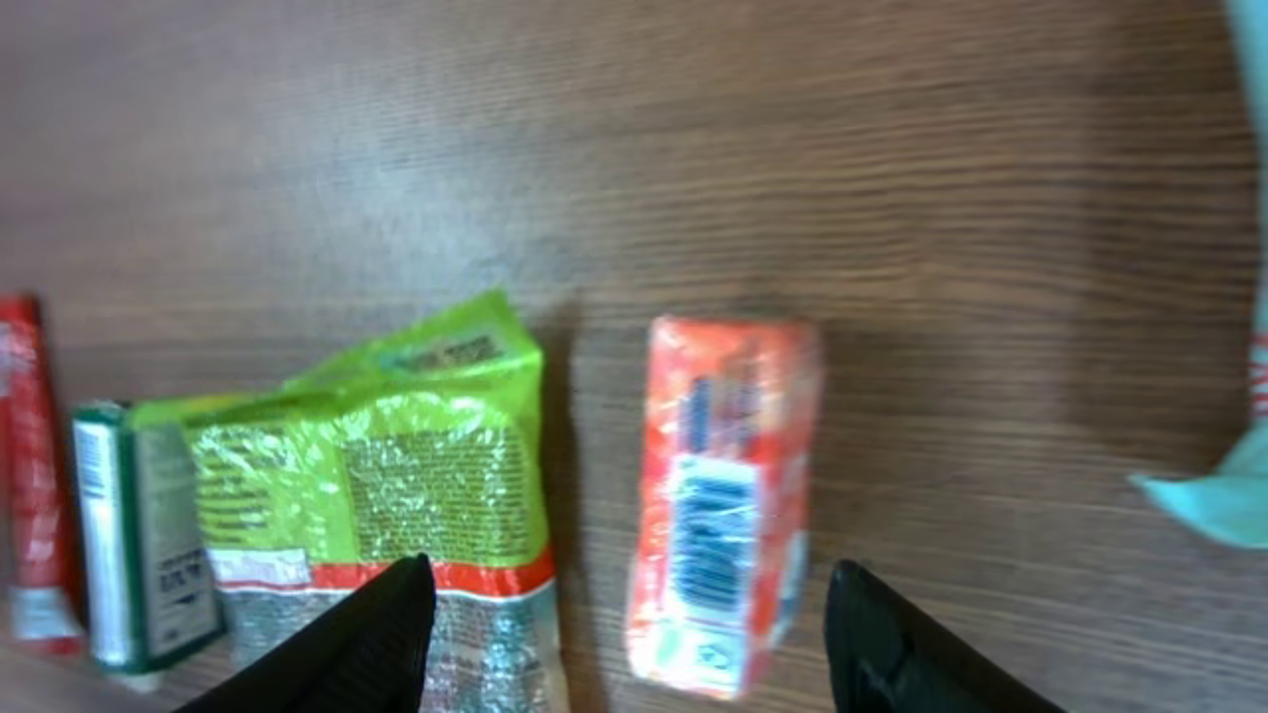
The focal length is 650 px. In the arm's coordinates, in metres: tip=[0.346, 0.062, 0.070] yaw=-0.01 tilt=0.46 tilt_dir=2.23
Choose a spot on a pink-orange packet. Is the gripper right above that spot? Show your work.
Pink-orange packet: at (738, 369)
Spot straight below the gripper: (673, 525)
Gap right in the image ~ 0.012 m
Gap up in the image ~ 0.030 m
Image right, in the arm's axes = (cos(yaw), sin(yaw)) = (cos(-0.01), sin(-0.01)) = (1.000, -0.010)
Image up, in the arm's axes = (-sin(yaw), cos(yaw)) = (0.010, 1.000)
Move = gap right * image right + gap up * image up = 0.012 * (1.000, -0.010) + 0.030 * (0.010, 1.000) = (0.012, 0.030) m
Target = tip + move = (0.346, 0.062) + (0.012, 0.030) = (0.358, 0.092) m
Distance to move = sqrt(0.012**2 + 0.030**2) = 0.032 m
Lined up (within 0.02 m)? 0.032 >= 0.02, so no
